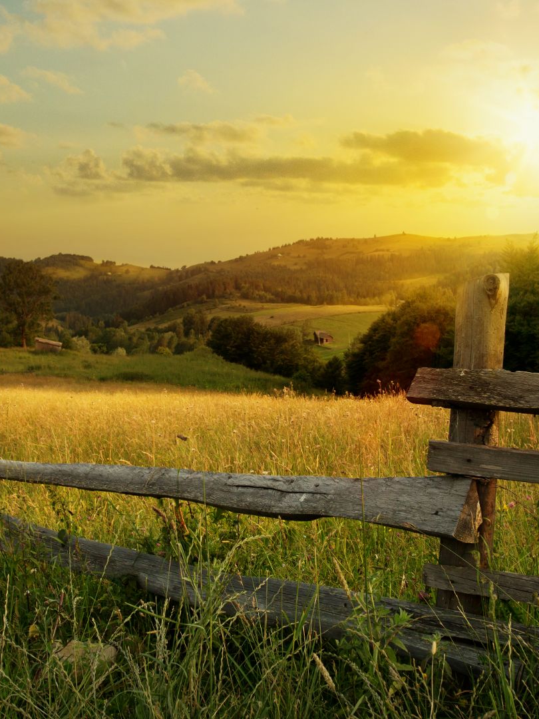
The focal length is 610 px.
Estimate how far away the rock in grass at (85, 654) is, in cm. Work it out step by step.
Edge pixels: (55, 651), (115, 658)
True size ~ 26.2 cm
Size in pixels = sqrt((115 - 55)**2 + (658 - 651)**2) = 60 px
Distance = focal length * true size / size in pixels = 610 * 26.2 / 60 = 266.4 cm
